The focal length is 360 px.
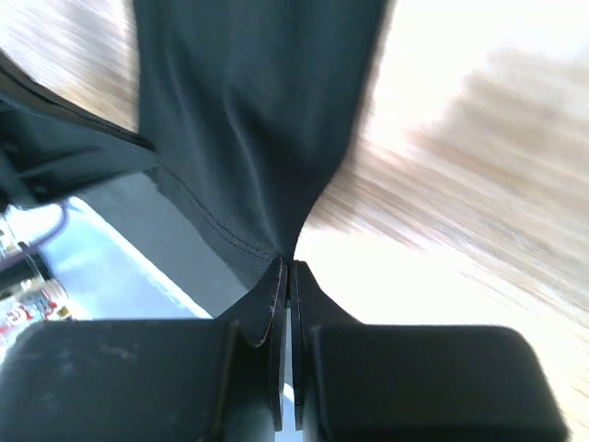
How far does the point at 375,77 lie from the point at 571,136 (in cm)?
6.7

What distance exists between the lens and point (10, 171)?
204 mm

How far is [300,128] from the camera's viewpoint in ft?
0.534

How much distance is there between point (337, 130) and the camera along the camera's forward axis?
0.154 m

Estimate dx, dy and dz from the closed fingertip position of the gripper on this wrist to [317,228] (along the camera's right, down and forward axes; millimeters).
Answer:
(15, -14, 44)

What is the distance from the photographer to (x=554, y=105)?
105 mm

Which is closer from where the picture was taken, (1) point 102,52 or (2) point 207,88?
(2) point 207,88

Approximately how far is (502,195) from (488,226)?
0.046ft

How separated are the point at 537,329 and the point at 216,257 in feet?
0.653

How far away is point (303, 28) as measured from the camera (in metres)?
0.142

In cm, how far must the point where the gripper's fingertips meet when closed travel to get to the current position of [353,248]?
4.7

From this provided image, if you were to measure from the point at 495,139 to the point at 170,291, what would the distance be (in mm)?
313

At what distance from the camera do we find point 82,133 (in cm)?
22.0

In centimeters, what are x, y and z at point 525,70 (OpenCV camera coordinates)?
(6.8, -4.5, 10.6)

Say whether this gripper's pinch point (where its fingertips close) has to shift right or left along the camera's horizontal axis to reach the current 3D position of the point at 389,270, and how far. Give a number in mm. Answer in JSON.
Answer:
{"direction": "right", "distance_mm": 48}

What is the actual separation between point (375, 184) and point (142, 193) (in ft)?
0.700

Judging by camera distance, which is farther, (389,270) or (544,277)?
(389,270)

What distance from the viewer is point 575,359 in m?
0.136

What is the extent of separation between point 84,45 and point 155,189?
0.117 m

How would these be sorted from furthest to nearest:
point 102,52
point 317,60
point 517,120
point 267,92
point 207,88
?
point 102,52, point 207,88, point 267,92, point 317,60, point 517,120

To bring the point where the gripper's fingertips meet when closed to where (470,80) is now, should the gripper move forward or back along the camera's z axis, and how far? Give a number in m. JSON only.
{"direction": "back", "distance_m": 0.033}

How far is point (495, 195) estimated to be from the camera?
0.128 m

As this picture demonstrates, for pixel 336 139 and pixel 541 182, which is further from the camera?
pixel 336 139

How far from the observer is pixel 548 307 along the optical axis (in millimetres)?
133

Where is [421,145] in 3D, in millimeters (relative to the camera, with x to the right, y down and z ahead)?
(48, -28, 137)

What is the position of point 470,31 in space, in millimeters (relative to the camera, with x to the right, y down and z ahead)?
(54, -58, 110)

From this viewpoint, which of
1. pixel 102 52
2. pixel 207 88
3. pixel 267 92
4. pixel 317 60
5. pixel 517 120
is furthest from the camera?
pixel 102 52
